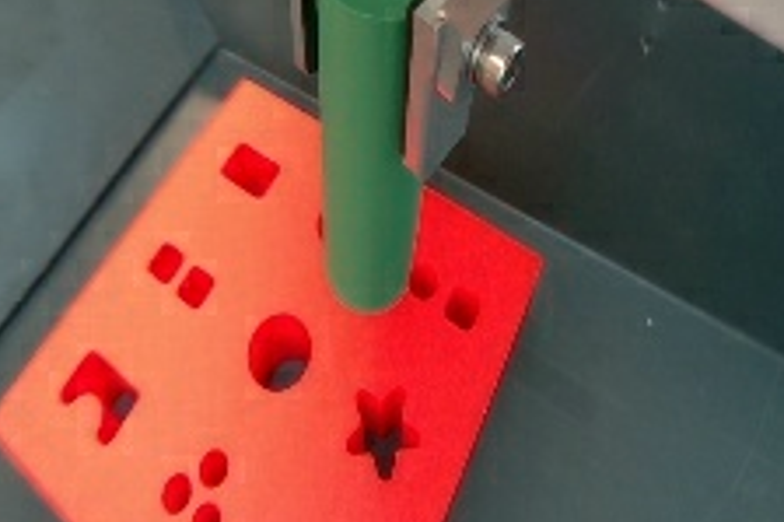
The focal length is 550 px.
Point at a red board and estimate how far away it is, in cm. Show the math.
Position in the image: (204, 415)
Endpoints: (87, 288), (447, 504)
Apparent size = sqrt((447 - 87)**2 + (504 - 288)**2) = 420 px
Actual size ~ 22.7 cm
Distance from the camera = focal length * actual size / apparent size = 550 * 22.7 / 420 = 29.7 cm
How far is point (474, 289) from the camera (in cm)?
31.4
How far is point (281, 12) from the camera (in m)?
0.433
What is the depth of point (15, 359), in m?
0.364
